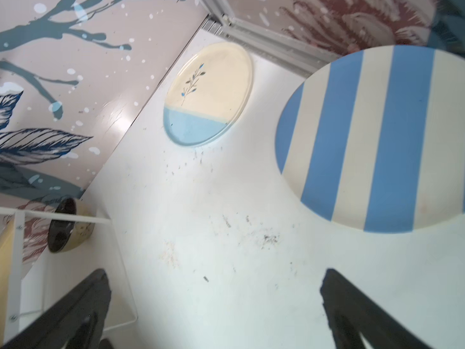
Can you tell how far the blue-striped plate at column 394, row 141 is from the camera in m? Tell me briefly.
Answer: I'd estimate 0.219 metres.
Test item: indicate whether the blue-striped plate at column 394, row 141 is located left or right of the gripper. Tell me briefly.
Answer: Going by the photo, right.
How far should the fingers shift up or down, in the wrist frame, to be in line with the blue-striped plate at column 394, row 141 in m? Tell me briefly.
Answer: Approximately 0.005 metres up.
